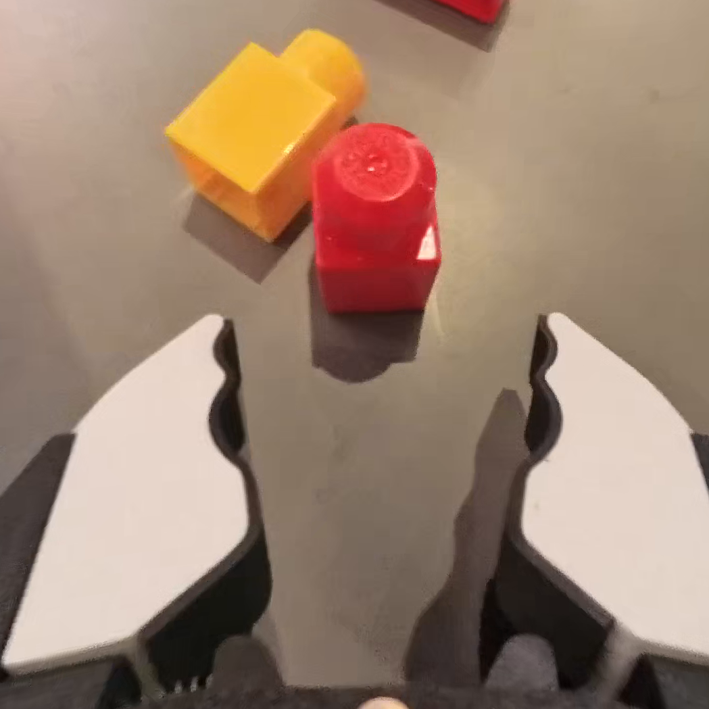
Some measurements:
Input: Compute the depth of the one-stud red block at <374, 230> in camera coordinates. In mm, please.
Output: 122 mm.
Input: Compute the depth of the point at <245, 313> in camera coordinates. In mm, please.
Output: 172 mm.
Input: Compute the depth of the yellow block at <258, 134> in camera coordinates. In mm, please.
Output: 150 mm.
Input: Compute the depth of the point at <273, 267> in camera coordinates. In mm, please.
Output: 175 mm.
